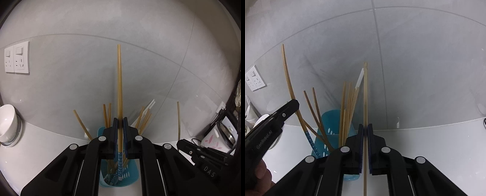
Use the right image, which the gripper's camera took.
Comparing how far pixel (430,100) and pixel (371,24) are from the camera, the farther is pixel (430,100).
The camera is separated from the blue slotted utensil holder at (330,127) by 0.30 m.
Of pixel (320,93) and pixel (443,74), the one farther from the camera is pixel (320,93).
